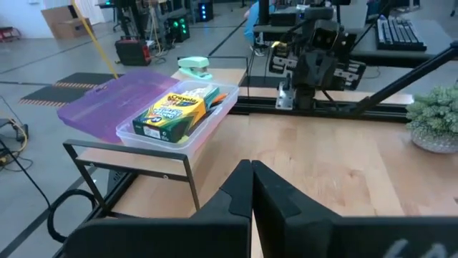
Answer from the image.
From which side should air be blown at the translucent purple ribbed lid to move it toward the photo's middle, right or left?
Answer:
left
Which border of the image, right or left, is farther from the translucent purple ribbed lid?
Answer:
right
